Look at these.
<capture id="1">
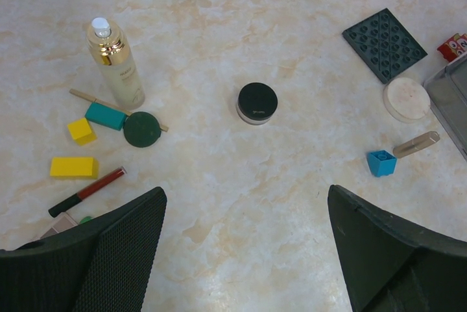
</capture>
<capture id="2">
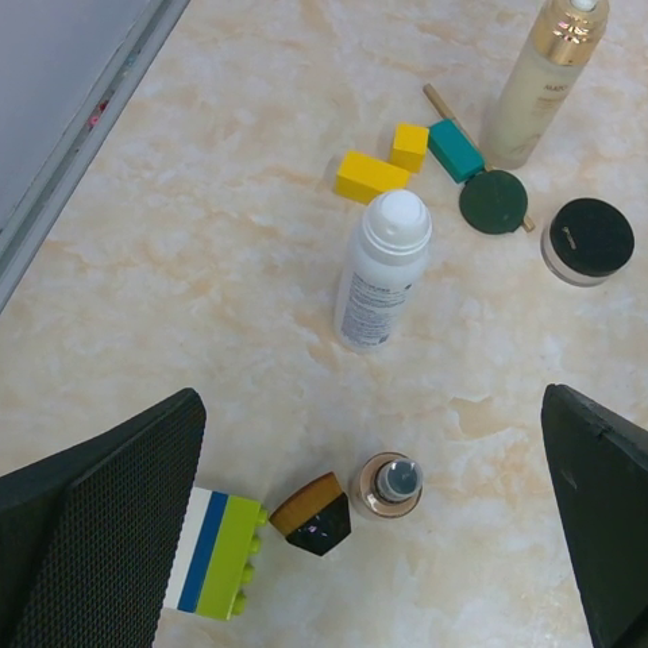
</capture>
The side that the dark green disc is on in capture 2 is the right.
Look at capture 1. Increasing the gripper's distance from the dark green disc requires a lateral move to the right.
